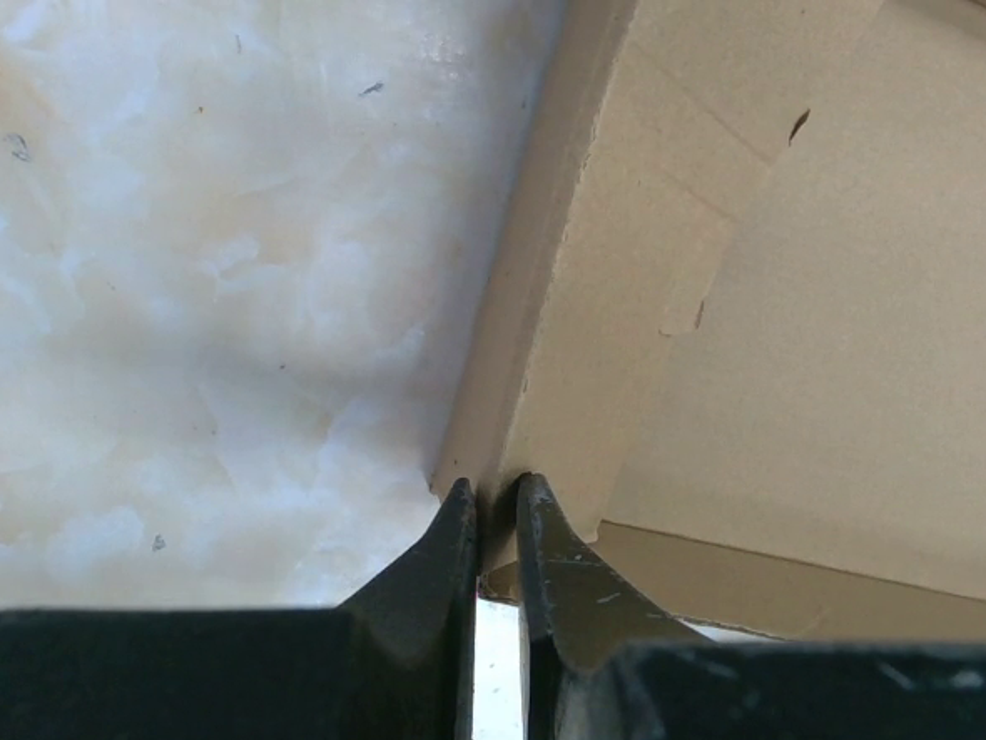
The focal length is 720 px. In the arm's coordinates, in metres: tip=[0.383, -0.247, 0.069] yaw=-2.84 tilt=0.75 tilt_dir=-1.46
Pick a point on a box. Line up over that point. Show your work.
Box: at (833, 358)
Spot straight below the gripper: (476, 455)
Gap right in the picture ~ 0.113 m
Gap up in the picture ~ 0.023 m
Picture right, in the arm's axes = (cos(yaw), sin(yaw)) = (cos(-2.84), sin(-2.84)) = (-0.955, -0.297)
Picture up, in the arm's axes = (-sin(yaw), cos(yaw)) = (0.297, -0.955)
Move = gap right * picture right + gap up * picture up = 0.113 * (-0.955, -0.297) + 0.023 * (0.297, -0.955) = (-0.101, -0.056) m
New position = tip + move = (0.383, -0.247) + (-0.101, -0.056) = (0.282, -0.303) m
Length of the move = sqrt((-0.101)**2 + (-0.056)**2) = 0.115 m
Lined up before the move (within 0.02 m)? 0.115 >= 0.02, so no
